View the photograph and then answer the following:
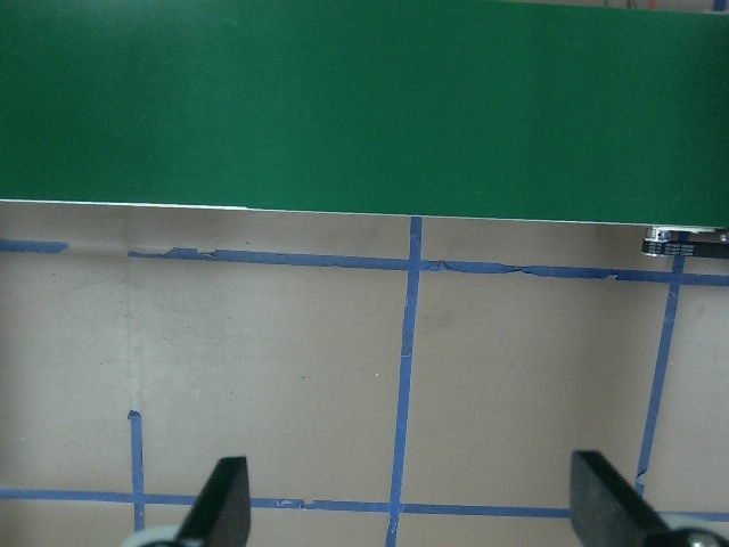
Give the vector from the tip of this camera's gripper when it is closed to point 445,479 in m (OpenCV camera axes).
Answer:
(0.065, 0.138, 0.346)

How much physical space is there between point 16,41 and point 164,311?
8.93 inches

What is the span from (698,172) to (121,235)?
1.497ft

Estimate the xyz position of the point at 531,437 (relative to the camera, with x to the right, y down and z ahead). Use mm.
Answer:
(157, 153, 500)

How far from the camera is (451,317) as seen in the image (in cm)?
47.3

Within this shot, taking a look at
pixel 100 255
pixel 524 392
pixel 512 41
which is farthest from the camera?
pixel 524 392

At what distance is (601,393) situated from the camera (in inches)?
19.41

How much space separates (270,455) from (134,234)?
0.770 ft

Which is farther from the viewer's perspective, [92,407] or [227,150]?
[92,407]

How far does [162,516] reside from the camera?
503mm

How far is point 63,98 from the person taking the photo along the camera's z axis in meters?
0.361

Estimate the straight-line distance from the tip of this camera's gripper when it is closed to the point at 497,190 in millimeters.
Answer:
262

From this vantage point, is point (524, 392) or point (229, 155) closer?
point (229, 155)

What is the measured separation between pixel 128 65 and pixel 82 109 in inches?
1.74

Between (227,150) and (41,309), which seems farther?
(41,309)

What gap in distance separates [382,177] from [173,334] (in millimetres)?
238

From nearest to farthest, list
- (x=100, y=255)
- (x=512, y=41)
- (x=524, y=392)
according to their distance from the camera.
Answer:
(x=512, y=41) < (x=100, y=255) < (x=524, y=392)

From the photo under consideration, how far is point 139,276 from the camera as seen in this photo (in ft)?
1.498

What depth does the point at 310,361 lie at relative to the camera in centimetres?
47.8

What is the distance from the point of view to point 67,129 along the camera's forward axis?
1.196 ft

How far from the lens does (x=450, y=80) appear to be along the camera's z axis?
0.366 m

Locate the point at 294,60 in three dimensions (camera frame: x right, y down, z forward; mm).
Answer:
(-49, -147, 361)

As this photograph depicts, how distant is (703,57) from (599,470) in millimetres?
358

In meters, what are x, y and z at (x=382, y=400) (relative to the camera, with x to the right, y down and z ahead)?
(0.015, 0.116, 0.488)

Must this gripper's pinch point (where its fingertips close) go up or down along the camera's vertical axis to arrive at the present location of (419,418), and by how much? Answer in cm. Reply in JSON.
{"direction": "down", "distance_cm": 7.6}

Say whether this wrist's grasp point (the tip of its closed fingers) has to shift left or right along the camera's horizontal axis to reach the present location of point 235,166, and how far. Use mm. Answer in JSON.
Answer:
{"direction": "left", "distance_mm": 104}

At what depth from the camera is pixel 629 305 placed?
47.5 cm
